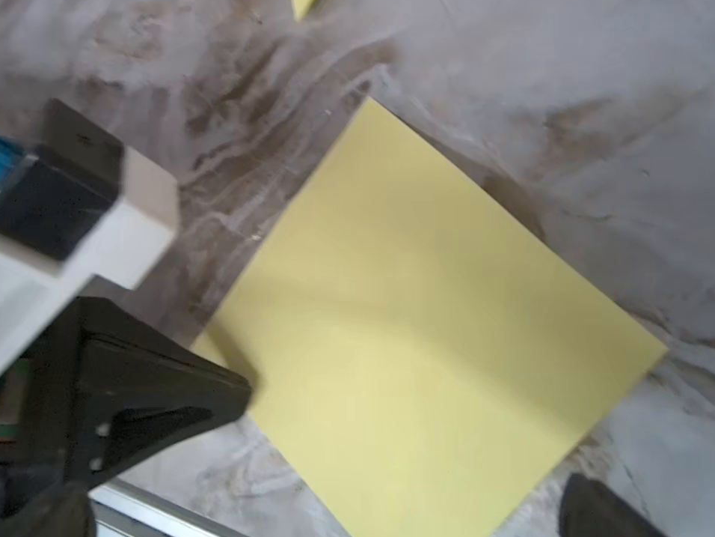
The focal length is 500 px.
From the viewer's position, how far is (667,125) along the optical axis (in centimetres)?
19.2

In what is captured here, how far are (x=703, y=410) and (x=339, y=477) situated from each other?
142mm

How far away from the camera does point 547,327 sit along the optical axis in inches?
8.02

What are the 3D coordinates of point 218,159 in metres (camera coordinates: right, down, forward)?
(-0.070, -0.052, 0.246)

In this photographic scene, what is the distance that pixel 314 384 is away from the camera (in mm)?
233

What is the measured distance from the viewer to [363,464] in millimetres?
227

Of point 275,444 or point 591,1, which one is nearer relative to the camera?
point 591,1

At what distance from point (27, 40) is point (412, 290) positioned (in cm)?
26.9

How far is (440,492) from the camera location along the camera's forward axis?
0.713ft

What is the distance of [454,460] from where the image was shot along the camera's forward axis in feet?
0.706

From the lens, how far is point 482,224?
210 mm

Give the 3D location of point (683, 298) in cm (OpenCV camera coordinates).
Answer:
(11.8, 0.9, 19.2)

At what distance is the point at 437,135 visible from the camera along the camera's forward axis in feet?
0.707

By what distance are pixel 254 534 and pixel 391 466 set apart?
0.245ft

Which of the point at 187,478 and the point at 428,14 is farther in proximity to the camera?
the point at 187,478

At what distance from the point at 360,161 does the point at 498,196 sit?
0.062 metres

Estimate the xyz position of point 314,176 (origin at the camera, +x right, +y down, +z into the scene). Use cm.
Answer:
(-2.1, -4.1, 23.2)

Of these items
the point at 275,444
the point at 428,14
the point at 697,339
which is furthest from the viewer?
the point at 275,444

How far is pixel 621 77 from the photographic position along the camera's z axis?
0.196m

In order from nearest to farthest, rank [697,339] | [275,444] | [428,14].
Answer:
[697,339] → [428,14] → [275,444]

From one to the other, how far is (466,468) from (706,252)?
11.8 cm

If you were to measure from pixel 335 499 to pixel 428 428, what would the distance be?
5.3 centimetres

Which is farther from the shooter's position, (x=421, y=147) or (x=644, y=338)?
(x=421, y=147)
